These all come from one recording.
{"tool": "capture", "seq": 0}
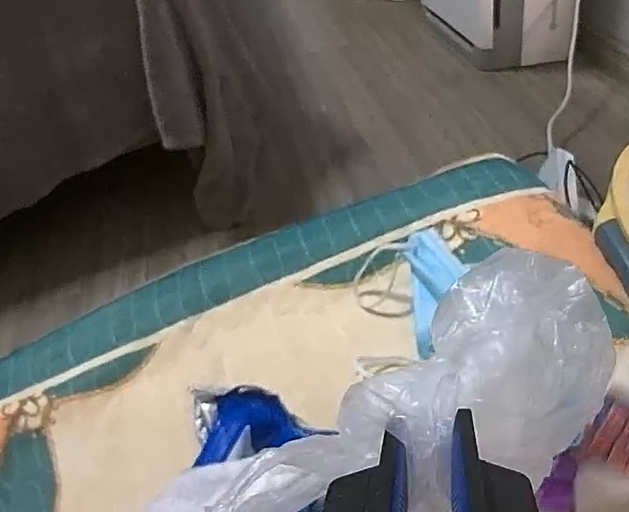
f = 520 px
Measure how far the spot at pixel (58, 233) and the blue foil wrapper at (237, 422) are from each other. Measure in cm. 78.0 cm.
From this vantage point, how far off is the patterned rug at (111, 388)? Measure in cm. 32.1 cm.
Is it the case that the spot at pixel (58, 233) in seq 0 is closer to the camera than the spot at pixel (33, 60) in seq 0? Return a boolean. False
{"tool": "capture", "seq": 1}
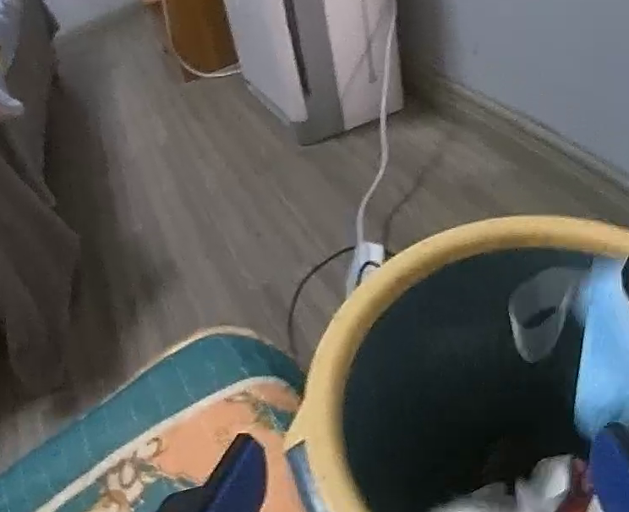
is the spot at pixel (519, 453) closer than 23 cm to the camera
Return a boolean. False
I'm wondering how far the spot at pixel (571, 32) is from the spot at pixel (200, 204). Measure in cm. 66.0 cm.
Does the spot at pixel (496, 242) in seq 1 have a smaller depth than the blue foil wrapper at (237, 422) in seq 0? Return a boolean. False
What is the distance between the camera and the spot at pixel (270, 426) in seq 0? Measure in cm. 25.0 cm.
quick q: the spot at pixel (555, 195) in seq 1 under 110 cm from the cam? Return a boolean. True
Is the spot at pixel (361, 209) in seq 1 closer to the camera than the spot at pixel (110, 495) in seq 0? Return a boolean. False
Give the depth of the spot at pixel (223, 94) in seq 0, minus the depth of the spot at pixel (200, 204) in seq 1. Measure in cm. -16.0 cm.
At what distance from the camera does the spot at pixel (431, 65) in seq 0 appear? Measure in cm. 105.3 cm.
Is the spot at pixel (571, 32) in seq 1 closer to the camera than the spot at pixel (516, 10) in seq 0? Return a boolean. True
